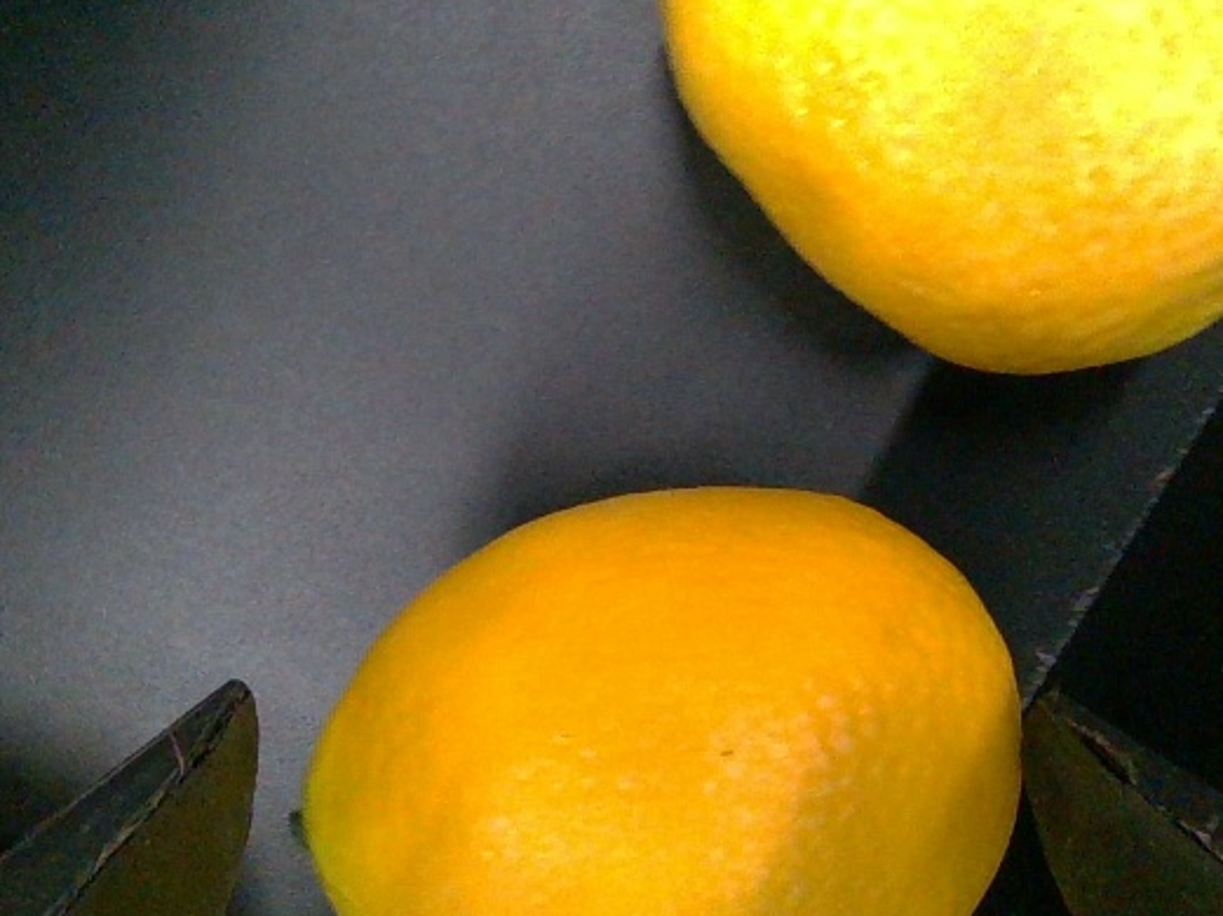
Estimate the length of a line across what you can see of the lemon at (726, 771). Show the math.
Actual size ≈ 7.9 cm
Edges: (308, 771), (1019, 771)
Apparent size = 1019 - 308 = 711 px
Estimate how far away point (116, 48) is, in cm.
13.8
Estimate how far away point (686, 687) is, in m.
0.089
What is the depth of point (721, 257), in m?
0.135
